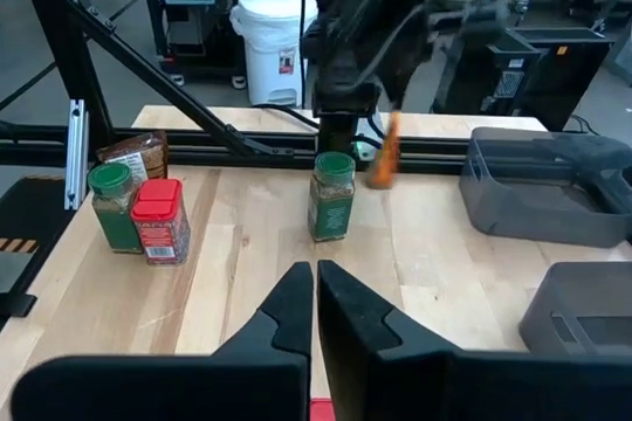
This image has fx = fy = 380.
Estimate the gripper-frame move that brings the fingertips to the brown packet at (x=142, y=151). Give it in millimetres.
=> Left 162 millimetres, down 32 millimetres, forward 337 millimetres.
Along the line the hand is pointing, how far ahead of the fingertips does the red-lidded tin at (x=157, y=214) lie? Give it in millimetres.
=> ~274 millimetres.
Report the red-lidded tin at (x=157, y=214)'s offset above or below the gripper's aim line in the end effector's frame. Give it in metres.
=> Down 0.086 metres.
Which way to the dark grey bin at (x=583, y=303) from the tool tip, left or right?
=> Right.
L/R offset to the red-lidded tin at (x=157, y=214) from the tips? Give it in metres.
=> Left 0.131 metres.
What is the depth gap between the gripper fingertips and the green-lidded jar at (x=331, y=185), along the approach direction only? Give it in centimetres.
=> ~30.3 centimetres.
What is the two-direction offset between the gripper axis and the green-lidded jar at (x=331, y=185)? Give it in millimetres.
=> Right 54 millimetres, down 63 millimetres.
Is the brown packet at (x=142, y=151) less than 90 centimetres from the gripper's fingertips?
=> Yes.
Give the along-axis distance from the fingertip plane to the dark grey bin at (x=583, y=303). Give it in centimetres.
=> ~22.6 centimetres.
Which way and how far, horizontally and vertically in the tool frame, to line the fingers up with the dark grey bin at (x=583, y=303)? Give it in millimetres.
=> Right 302 millimetres, down 163 millimetres.
